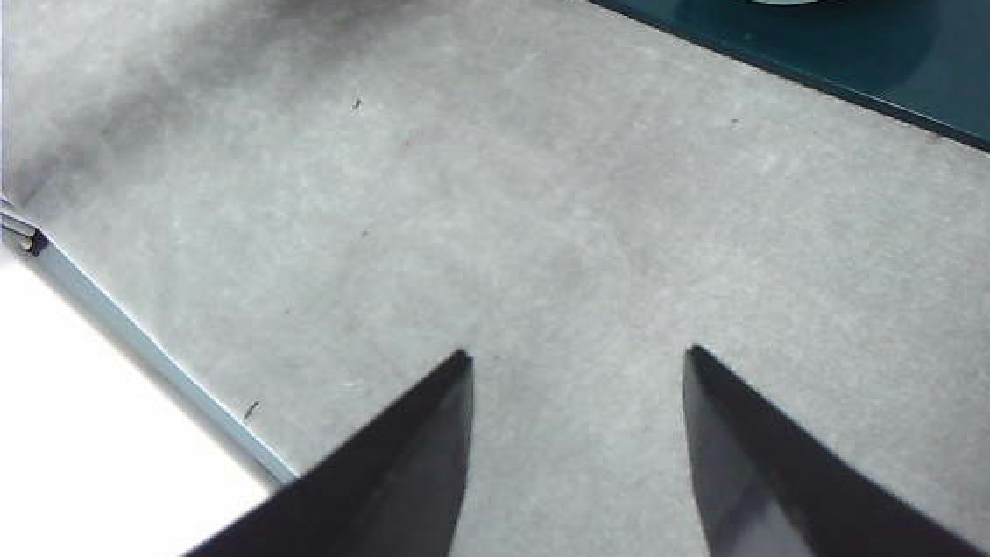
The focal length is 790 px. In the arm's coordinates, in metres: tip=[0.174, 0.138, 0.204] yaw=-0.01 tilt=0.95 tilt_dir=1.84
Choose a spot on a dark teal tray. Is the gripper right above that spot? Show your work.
Dark teal tray: pixel (983, 39)
Where the gripper would land: (758, 526)
Gap right in the image: about 0.109 m
Gap up in the image: about 0.179 m
Image right, in the arm's axes = (cos(yaw), sin(yaw)) = (cos(-0.01), sin(-0.01)) = (1.000, -0.010)
Image up, in the arm's axes = (-sin(yaw), cos(yaw)) = (0.010, 1.000)
Move = gap right * image right + gap up * image up = 0.109 * (1.000, -0.010) + 0.179 * (0.010, 1.000) = (0.111, 0.178) m
Target = tip + move = (0.174, 0.138) + (0.111, 0.178) = (0.285, 0.316) m
Distance to move = sqrt(0.111^2 + 0.178^2) = 0.210 m
Lined up (within 0.02 m)? 0.210 >= 0.02, so no
